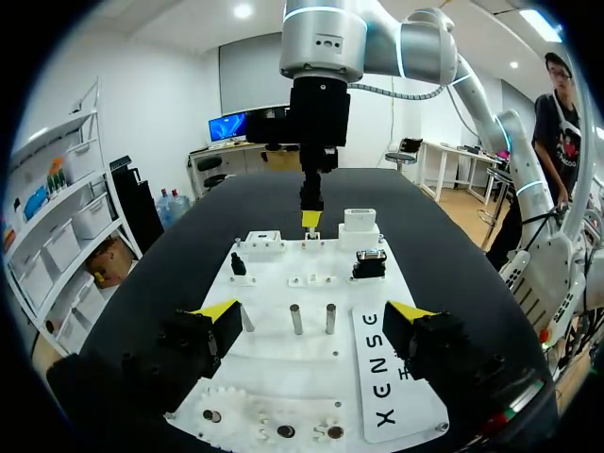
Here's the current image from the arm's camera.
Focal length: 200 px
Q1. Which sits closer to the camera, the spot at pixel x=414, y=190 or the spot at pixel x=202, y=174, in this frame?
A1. The spot at pixel x=414, y=190

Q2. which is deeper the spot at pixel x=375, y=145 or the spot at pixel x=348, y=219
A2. The spot at pixel x=375, y=145

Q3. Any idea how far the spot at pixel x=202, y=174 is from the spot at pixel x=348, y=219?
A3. 2.76 m

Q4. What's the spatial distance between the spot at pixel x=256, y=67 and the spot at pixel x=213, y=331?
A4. 3.55 m

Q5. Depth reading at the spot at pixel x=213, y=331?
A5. 0.07 m

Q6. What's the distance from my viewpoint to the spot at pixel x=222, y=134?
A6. 2.56 m

